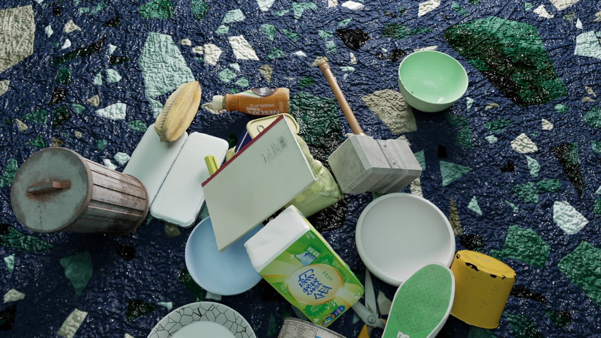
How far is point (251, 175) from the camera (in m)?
0.72
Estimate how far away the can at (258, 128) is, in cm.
85.3
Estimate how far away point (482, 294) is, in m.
0.68
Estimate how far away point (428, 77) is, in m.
0.92
